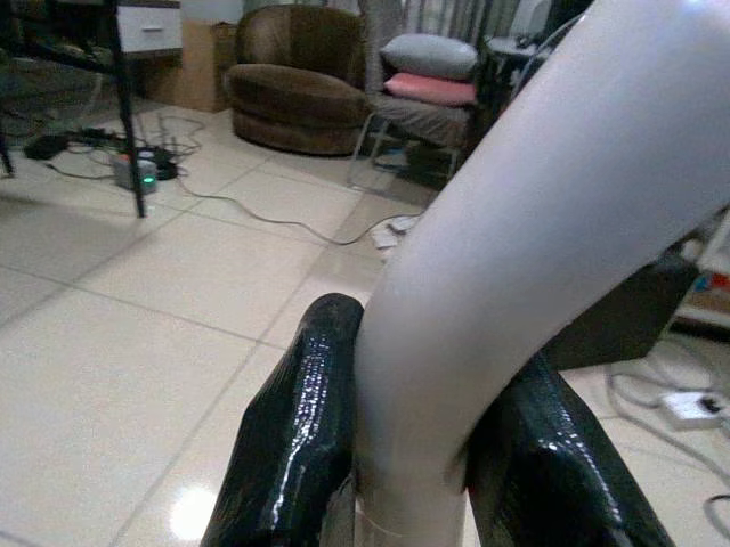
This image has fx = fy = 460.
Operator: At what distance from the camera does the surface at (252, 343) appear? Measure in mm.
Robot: 1039 mm
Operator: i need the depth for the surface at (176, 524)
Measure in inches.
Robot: 27.9 in
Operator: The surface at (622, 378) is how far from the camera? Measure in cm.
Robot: 110.2 cm
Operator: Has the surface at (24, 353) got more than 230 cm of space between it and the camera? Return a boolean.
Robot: False
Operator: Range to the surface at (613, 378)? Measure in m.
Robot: 1.097 m
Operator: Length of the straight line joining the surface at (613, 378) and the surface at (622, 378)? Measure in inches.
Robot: 1.0 in
